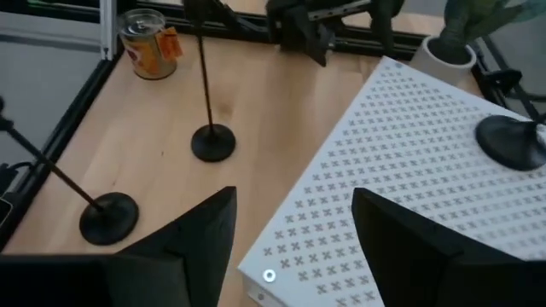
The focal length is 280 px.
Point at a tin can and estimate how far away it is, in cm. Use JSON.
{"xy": [141, 22], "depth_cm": 43.8}
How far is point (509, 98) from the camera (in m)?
0.53
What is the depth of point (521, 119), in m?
0.31
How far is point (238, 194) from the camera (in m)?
0.39
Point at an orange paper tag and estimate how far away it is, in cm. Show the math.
Position in the image: (165, 37)
Endpoints: (164, 30), (174, 59)
Size in pixels = √((174 - 164)² + (59 - 30)²) = 31 px
Real size ≈ 4.8 cm
Distance = focal length · real size / size in pixels = 280 · 4.8 / 31 = 43.4 cm
